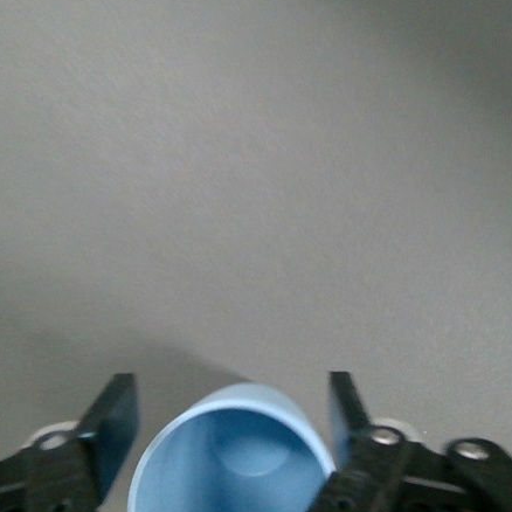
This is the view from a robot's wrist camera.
Does the small light-blue tapered plastic cup at (232, 464) lie closer than 80 mm to the tips of the claw? True or false?
=> false
